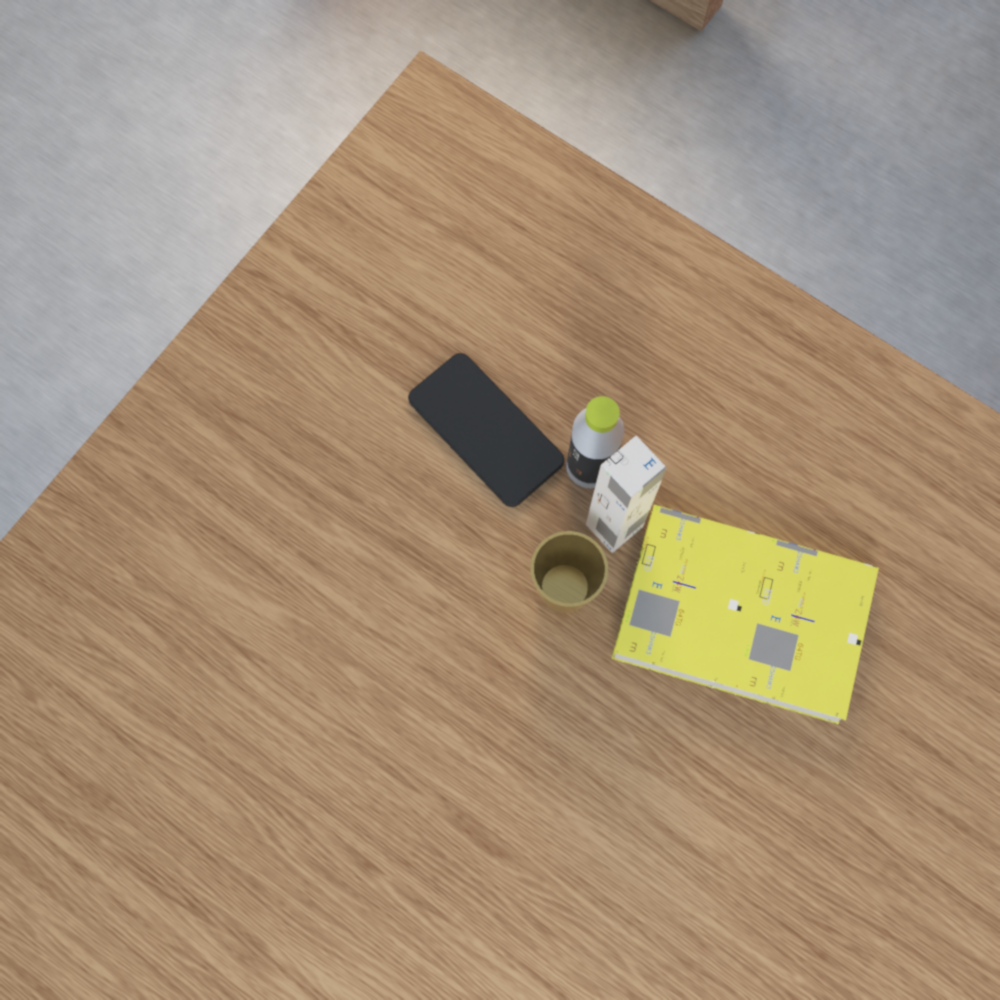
What's the distance to the box at x=624, y=493 from the camera position?
(A) 2.10 metres (B) 1.17 metres
(B)
Along the viewing direction, how far away is the phone at x=486, y=429?
(A) 1.36 metres (B) 0.83 metres (C) 0.51 metres
(A)
closer to camera: the point at x=354, y=121 or the point at x=668, y=526?
(A) the point at x=354, y=121 (B) the point at x=668, y=526
(B)
Please report the distance between the lens and the book at x=747, y=614.
(A) 1.29 metres (B) 0.64 metres
(A)
Which lies at a shorter distance from the camera: the bottle at x=594, y=440 or the point at x=225, y=131?
(A) the bottle at x=594, y=440 (B) the point at x=225, y=131
(A)
Quick one: depth of the point at x=640, y=587?
(A) 5.59 metres (B) 2.69 metres (C) 1.30 metres
(C)
Would you say the point at x=729, y=681 sits under 0.63 metres away from the camera?
(A) No (B) Yes
(A)
If you stretched a string from the bottle at x=594, y=440 straight to the phone at x=486, y=429, how long would it be?
(A) 0.45 metres (B) 0.32 metres (C) 0.22 metres (D) 0.16 metres
(D)
